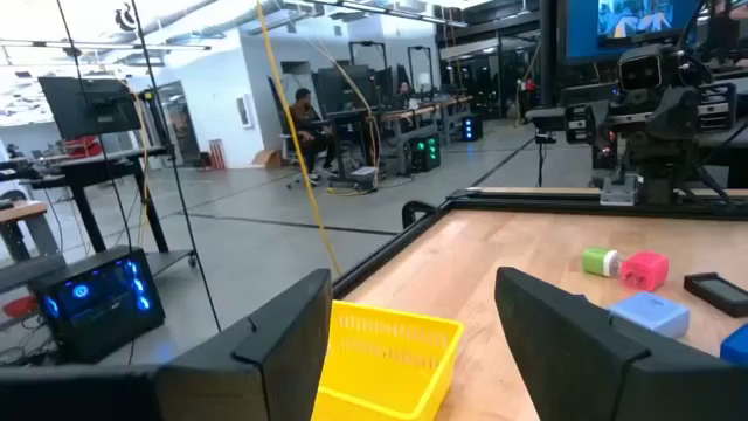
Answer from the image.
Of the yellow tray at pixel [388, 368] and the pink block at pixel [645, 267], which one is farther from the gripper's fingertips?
pink block
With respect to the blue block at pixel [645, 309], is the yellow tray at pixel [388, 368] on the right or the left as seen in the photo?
left
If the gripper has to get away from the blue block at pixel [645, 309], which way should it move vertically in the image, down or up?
up
